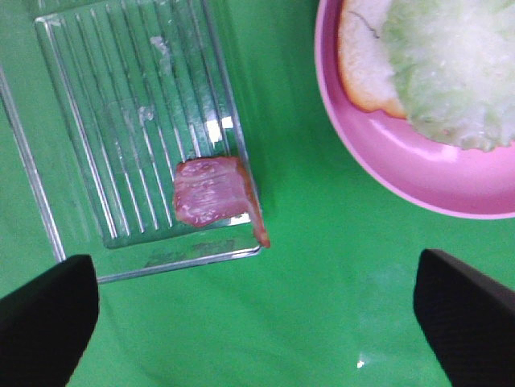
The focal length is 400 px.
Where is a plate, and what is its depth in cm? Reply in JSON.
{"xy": [449, 181], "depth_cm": 26.9}
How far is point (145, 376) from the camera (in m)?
0.32
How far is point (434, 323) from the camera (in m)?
0.11
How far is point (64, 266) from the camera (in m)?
0.11
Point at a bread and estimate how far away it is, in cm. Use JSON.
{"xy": [365, 68], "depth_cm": 24.8}
